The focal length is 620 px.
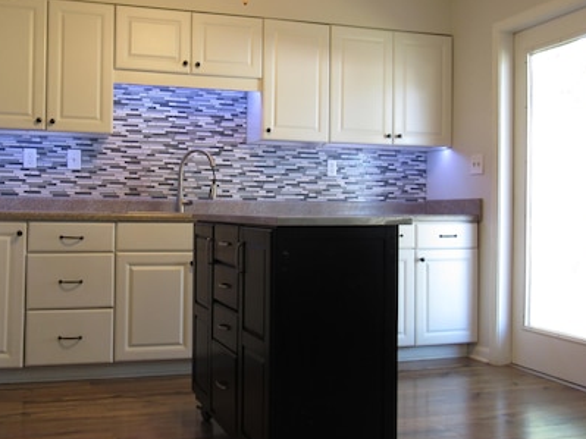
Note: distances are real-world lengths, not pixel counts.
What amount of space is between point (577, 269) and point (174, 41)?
2.59 meters

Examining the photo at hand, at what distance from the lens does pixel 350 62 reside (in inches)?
160

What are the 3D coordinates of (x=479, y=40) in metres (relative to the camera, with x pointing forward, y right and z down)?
(4.07, 1.19, -1.15)

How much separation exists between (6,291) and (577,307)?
299cm

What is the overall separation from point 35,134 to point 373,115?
2.15m

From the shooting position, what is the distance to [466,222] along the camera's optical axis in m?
3.98

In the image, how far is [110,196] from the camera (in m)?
3.74

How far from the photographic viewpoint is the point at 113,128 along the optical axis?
146 inches

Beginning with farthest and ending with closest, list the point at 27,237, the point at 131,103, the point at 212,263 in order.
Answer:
the point at 131,103, the point at 27,237, the point at 212,263

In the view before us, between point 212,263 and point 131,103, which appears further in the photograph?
point 131,103

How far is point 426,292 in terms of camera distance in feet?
12.7

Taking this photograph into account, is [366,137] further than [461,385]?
Yes

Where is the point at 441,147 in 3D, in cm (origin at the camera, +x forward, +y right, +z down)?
(436, 101, -50)

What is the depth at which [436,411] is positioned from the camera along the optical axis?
292 cm

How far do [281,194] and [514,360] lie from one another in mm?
1759

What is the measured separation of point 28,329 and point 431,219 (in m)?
2.40

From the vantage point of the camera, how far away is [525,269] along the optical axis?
382 centimetres

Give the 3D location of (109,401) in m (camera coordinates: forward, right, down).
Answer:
(2.89, -0.88, 0.87)

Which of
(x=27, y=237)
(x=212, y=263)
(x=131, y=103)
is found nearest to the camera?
(x=212, y=263)

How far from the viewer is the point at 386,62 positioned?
4.16m

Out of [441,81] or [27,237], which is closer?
[27,237]

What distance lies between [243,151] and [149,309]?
1.30m

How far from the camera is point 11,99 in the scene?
3.30 m
